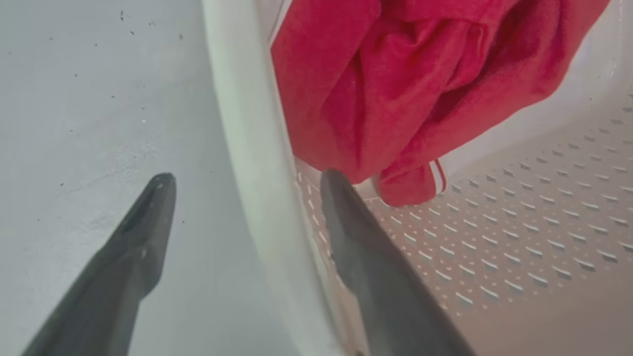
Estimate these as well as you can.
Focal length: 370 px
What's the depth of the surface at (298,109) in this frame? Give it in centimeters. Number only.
20.7

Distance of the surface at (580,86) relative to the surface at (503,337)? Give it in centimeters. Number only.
21.9

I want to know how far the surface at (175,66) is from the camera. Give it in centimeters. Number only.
23.6

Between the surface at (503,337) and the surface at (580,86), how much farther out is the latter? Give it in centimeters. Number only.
12.1

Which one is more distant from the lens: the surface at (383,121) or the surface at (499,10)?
surface at (383,121)

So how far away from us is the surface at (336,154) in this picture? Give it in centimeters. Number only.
22.7

